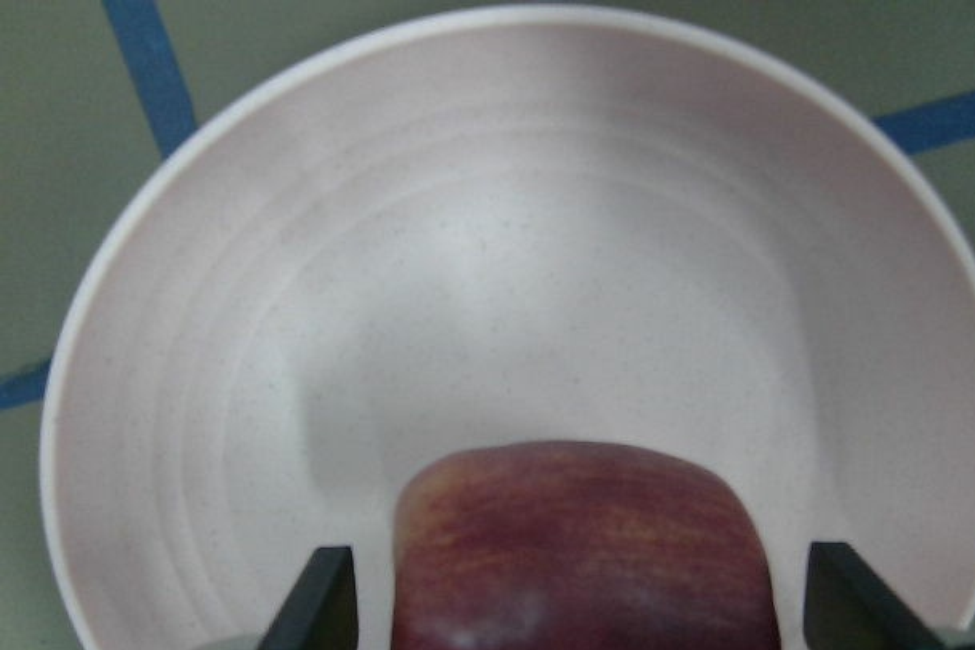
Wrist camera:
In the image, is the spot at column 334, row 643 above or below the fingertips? below
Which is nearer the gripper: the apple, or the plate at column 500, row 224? apple
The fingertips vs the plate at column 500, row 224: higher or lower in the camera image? lower
